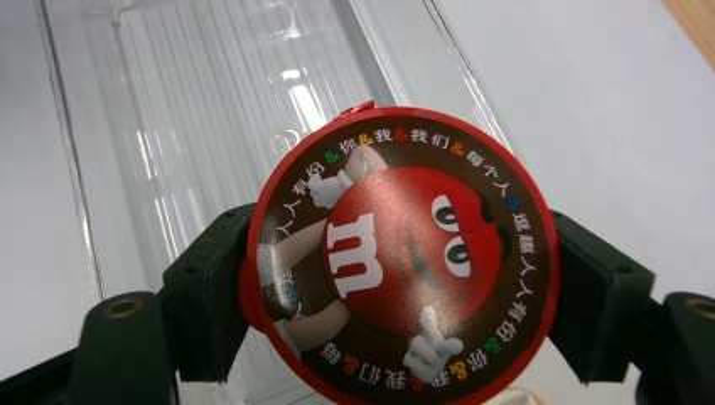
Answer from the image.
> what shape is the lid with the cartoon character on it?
the lid is round.
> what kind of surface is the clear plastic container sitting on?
it's sitting on a plain, whitish surface.
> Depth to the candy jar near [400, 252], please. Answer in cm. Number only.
7.7
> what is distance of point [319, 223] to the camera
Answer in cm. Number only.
7.8
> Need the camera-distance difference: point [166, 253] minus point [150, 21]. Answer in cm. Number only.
-4.0
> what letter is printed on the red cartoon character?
a white letter m
